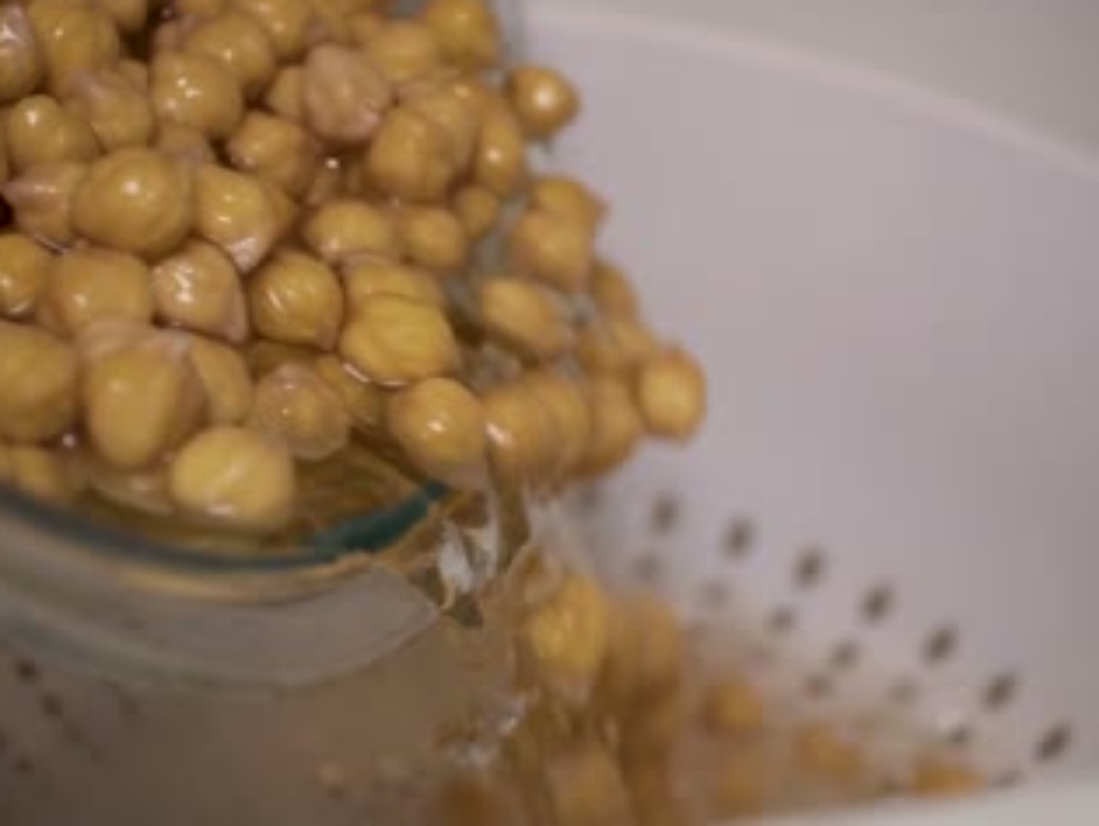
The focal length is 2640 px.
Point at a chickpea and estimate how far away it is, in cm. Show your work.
Position in the image: (141, 400)
Edge pixels: (103, 456), (187, 341)
Apparent size = √((187 − 103)² + (456 − 341)²) = 142 px
Physical size ≈ 1.2 cm
Distance from the camera = focal length × physical size ÷ apparent size = 2640 × 1.2 ÷ 142 = 22.3 cm
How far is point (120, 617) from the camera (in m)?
0.215
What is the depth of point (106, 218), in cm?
23.5
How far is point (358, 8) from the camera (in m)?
0.285
